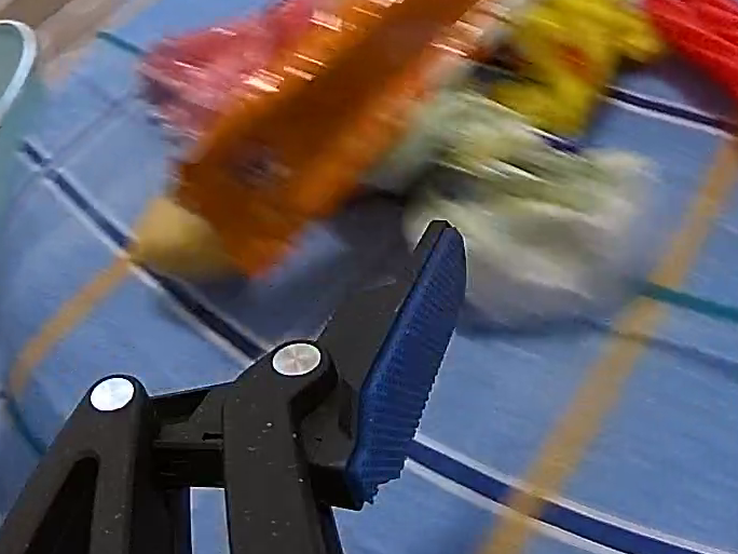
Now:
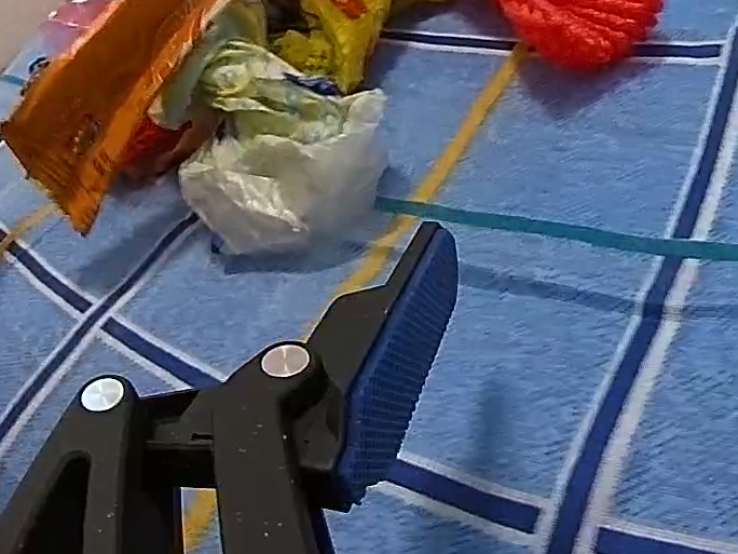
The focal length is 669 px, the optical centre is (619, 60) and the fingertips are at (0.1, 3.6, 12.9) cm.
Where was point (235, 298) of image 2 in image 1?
[468, 373]
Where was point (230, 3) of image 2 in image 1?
[464, 52]
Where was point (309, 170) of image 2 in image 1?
[581, 246]
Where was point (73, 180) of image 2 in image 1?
[247, 223]
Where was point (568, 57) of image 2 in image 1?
out of view
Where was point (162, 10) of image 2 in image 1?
[372, 43]
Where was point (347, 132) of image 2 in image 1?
[614, 210]
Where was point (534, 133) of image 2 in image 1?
out of view
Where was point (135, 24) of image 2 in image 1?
[343, 58]
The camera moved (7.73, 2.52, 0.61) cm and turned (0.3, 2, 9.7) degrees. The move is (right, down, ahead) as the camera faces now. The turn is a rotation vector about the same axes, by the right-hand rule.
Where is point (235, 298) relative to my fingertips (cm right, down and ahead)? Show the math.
Same point in image 1: (468, 373)
Lens distortion: too large to triangulate
Depth by eye ≈ 16.0 cm
Right of the camera ≈ -11.0 cm
Down from the camera ≈ 6.9 cm
From the fingertips = (right, down, depth) - fingertips = (-11.0, 6.9, 16.0) - (0.1, 3.6, 12.9) = (-11.1, 3.3, 3.1) cm
Between the fingers? no
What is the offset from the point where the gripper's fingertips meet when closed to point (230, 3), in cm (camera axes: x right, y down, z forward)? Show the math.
Same point in image 1: (464, 52)
Lens distortion: too large to triangulate
Depth by eye ≈ 18.9 cm
Right of the camera ≈ -12.6 cm
Down from the camera ≈ -1.8 cm
From the fingertips = (right, down, depth) - fingertips = (-12.6, -1.8, 18.9) - (0.1, 3.6, 12.9) = (-12.7, -5.4, 6.0) cm
Between the fingers? no
